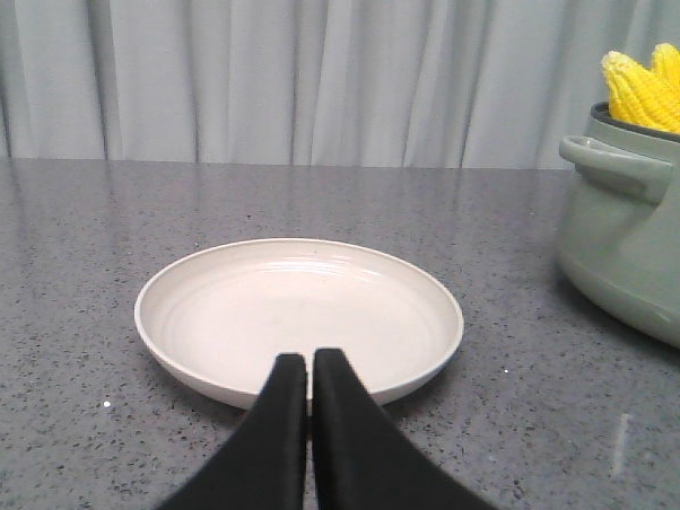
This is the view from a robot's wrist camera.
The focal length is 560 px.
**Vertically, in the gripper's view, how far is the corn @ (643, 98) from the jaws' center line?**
up by 1.0 inches

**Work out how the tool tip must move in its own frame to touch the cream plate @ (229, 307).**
left by 1.9 inches, down by 4.1 inches and forward by 9.3 inches

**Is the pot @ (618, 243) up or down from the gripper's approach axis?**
down

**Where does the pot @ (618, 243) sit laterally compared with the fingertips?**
right by 7.9 inches

